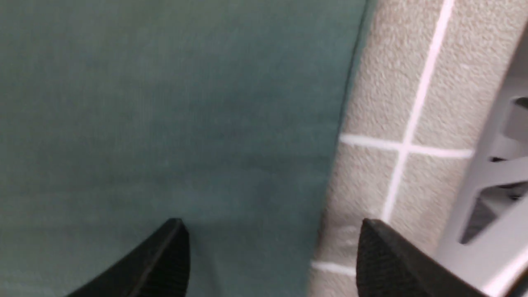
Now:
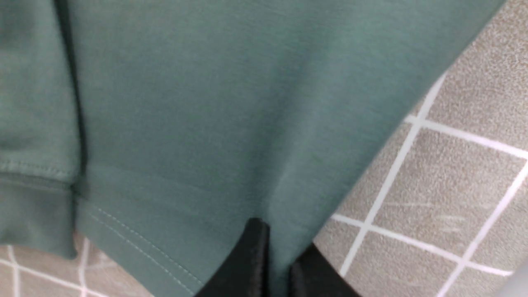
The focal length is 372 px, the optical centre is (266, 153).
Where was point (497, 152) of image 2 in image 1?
[365, 149]
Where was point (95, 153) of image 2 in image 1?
out of view
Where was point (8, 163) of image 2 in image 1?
out of view
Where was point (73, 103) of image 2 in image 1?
out of view
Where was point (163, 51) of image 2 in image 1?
out of view
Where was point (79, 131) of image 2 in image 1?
out of view
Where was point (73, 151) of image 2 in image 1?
out of view
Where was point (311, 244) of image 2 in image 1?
on the gripper
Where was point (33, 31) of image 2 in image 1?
out of view
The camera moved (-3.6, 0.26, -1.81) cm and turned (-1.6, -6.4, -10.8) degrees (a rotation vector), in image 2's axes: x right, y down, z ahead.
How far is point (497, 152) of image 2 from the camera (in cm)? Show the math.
Match in image 1: (365, 149)
Lens distortion: small
With the camera's turn undone = (365, 149) rotated by (1.6, 6.4, 10.8) degrees = (411, 162)
Shift in x = 411 - 497 = -86 px
Pixels from centre = 411 - 266 = 145 px
Depth = (focal length × move right - pixels from centre × move ahead) / shift = (372 × (-3.6) - 145 × (-1.81)) / (-86) = (-1339.2 - (-262.45)) / (-86) = -1076.75 / (-86) = 12.5 cm
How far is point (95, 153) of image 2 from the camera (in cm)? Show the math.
Match in image 1: out of view, so can't triangulate
Depth by eye ≈ 14.8 cm
